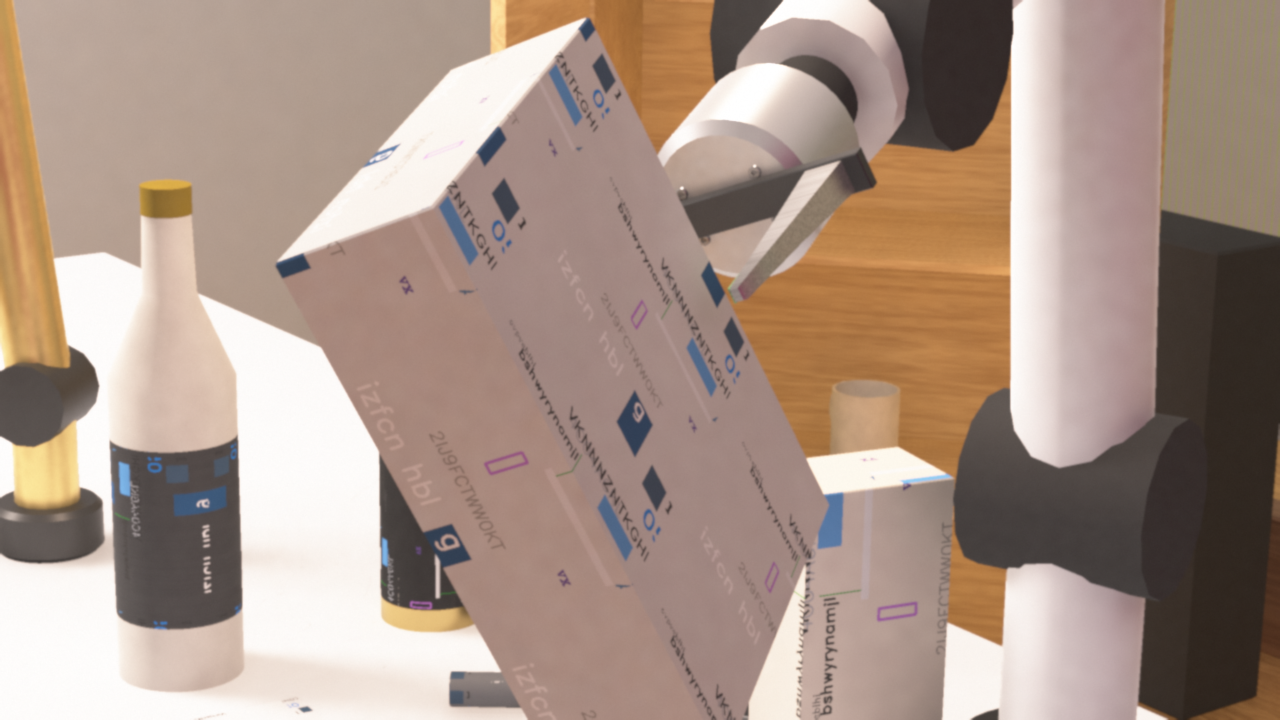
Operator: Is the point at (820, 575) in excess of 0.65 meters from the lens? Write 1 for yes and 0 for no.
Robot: 1
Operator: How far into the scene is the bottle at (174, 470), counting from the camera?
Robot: Estimated at 1.48 meters.
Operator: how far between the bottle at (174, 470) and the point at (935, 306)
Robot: Looks like 1.53 meters.
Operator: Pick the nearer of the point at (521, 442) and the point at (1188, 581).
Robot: The point at (521, 442), I think.
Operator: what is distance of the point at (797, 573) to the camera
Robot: Depth: 0.93 meters.
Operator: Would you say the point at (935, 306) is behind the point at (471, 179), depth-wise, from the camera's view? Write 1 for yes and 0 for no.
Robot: 1
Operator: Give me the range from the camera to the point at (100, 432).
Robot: It's about 2.03 meters away.
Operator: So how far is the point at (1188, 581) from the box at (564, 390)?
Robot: Straight line: 2.78 meters.
